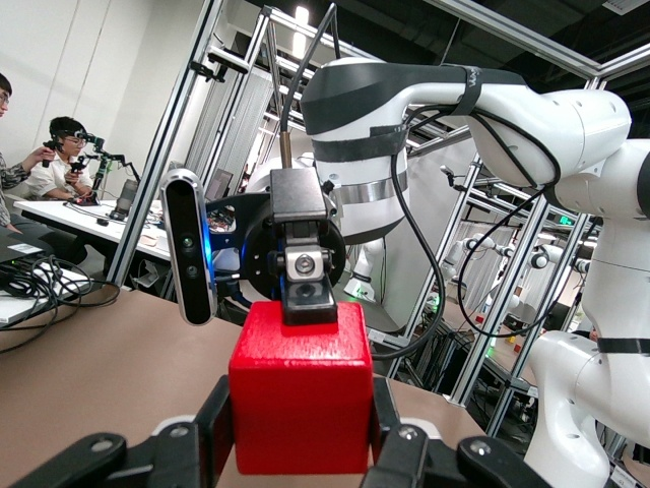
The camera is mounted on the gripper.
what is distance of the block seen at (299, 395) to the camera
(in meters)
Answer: around 0.133 meters
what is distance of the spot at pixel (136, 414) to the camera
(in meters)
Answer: around 0.680 meters
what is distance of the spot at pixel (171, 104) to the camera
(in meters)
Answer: around 1.117 meters
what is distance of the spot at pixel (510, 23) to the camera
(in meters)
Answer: around 1.206 meters
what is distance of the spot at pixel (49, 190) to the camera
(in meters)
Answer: around 2.057 meters
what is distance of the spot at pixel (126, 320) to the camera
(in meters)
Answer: around 1.007 meters
